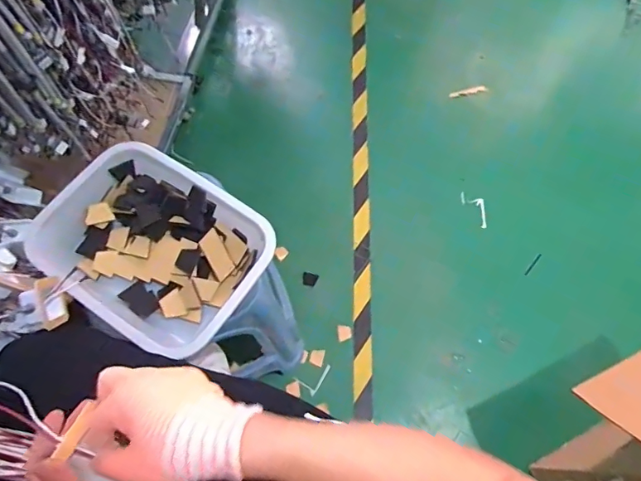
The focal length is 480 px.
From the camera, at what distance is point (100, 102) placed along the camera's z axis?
934 mm

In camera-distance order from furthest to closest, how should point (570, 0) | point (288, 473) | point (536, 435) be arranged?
point (570, 0)
point (536, 435)
point (288, 473)

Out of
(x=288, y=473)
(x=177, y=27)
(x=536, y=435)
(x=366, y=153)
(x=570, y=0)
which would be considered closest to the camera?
(x=288, y=473)

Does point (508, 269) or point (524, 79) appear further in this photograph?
point (524, 79)

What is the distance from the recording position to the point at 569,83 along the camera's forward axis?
1754 mm

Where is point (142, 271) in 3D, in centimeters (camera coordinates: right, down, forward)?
(-27.1, 4.7, 72.7)

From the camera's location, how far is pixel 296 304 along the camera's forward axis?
46.80 inches

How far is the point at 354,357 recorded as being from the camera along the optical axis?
3.711 feet

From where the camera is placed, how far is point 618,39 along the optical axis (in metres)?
1.63

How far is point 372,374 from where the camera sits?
3.669 ft

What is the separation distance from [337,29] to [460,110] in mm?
868

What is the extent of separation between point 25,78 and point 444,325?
101.4 centimetres

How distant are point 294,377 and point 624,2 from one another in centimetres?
162.5

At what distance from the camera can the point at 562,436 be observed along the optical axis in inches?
42.54

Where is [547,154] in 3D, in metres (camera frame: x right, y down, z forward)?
(0.683, -0.258, 1.438)

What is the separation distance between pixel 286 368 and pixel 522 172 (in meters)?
0.86

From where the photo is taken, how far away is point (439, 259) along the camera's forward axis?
1256mm

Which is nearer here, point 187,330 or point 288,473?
point 288,473

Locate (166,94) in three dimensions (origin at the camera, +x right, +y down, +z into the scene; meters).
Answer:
(-0.406, -0.384, 1.254)

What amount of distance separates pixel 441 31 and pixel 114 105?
129.3 centimetres

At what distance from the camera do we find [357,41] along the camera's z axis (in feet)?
5.15

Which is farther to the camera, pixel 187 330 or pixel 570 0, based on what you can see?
pixel 570 0

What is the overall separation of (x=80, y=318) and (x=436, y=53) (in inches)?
63.32
